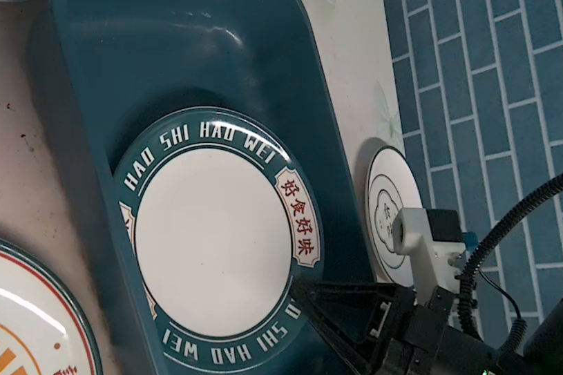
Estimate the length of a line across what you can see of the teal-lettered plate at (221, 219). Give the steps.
Physical size: about 18.4 cm
Opposite edges: (188, 109), (263, 361)
Size in pixels = sqrt((263 - 188)^2 + (361 - 109)^2) = 263 px
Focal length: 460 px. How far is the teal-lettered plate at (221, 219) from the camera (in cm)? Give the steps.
Distance from the camera = focal length * physical size / size in pixels = 460 * 18.4 / 263 = 32.2 cm
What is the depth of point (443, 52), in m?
0.752
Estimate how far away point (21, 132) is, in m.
0.279
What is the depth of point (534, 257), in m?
0.662
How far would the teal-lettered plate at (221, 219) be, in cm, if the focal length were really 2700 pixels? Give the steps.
Distance from the camera = focal length * physical size / size in pixels = 2700 * 18.4 / 263 = 188.9 cm
